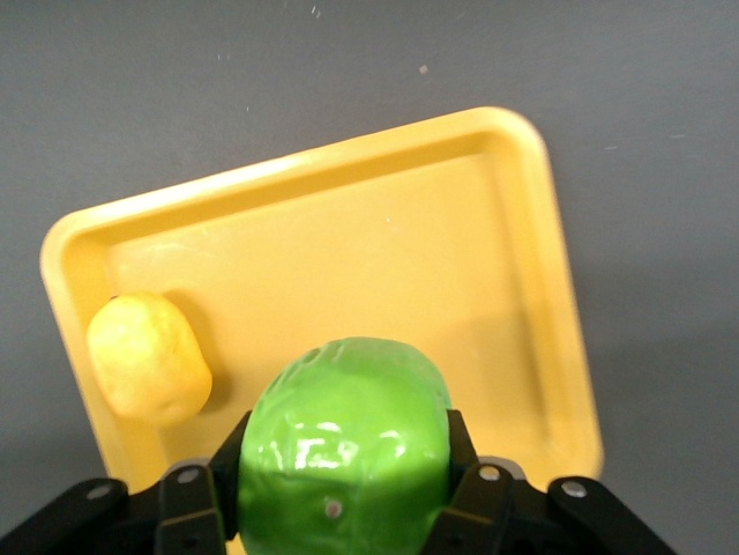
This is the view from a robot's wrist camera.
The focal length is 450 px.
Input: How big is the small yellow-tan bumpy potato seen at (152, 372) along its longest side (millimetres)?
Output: 89 millimetres.
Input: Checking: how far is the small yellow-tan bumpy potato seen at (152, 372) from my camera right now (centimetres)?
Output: 27 centimetres.
